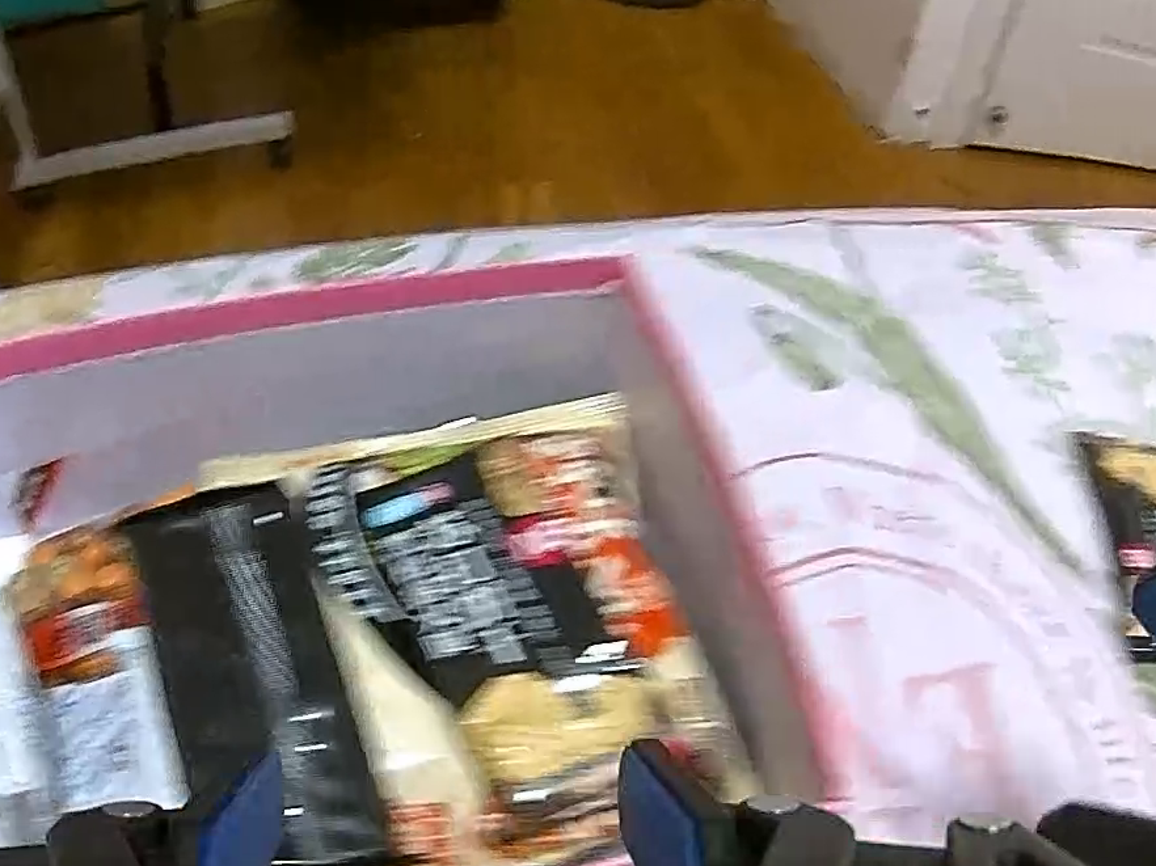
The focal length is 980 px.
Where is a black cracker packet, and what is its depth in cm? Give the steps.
Pixel: (249, 667)
Edge pixels: (168, 713), (337, 664)
Size in pixels = √((337 − 168)² + (713 − 664)²) = 176 px
Physical size ≈ 4.7 cm
Depth = focal length × physical size ÷ size in pixels = 980 × 4.7 ÷ 176 = 26.2 cm
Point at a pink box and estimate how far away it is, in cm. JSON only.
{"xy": [148, 396], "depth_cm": 34.3}
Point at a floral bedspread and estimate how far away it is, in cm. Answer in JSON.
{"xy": [898, 372], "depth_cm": 43.7}
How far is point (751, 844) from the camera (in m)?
0.103
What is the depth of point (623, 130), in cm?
128.3
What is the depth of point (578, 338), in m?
0.355
